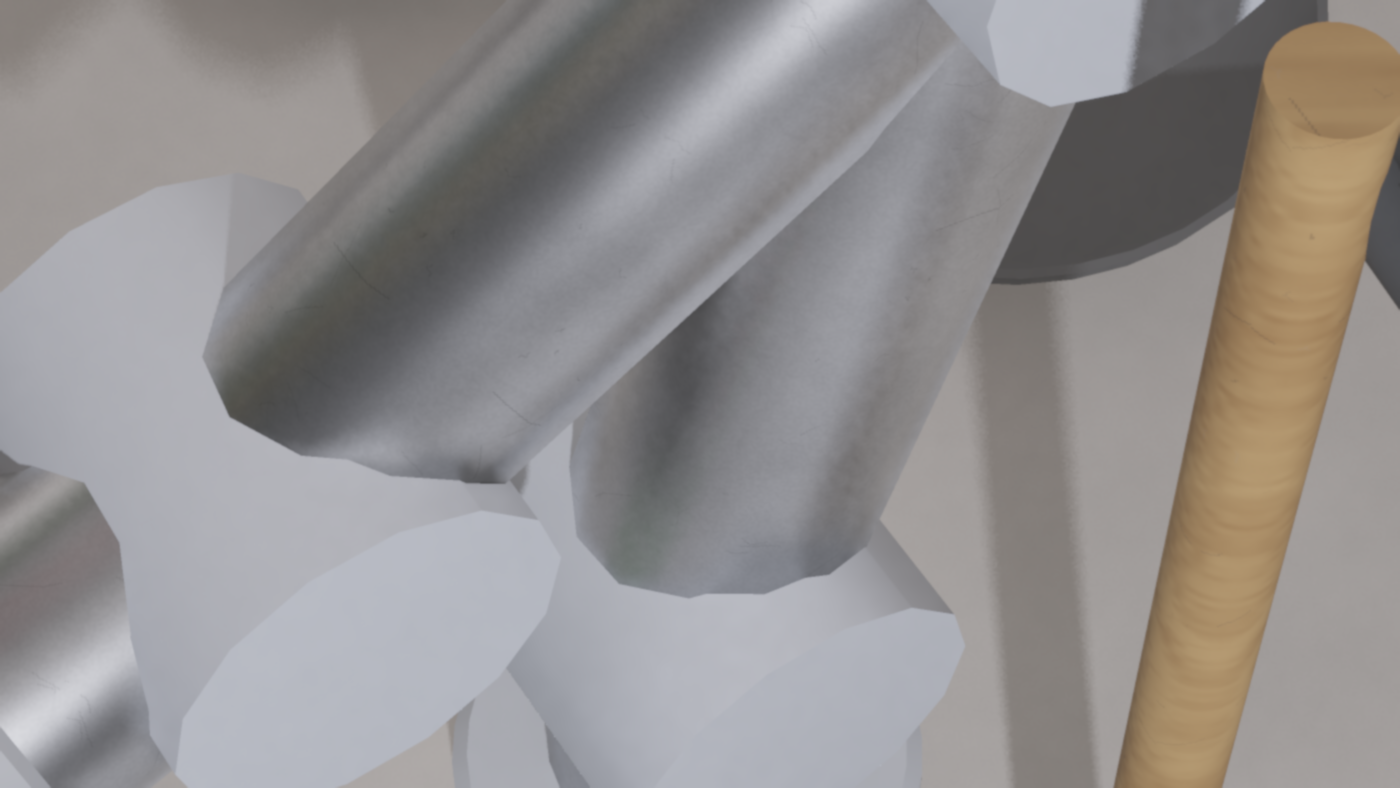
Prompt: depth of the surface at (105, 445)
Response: 0.703 m

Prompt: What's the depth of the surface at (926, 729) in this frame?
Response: 0.927 m

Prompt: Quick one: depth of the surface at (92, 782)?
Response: 0.706 m

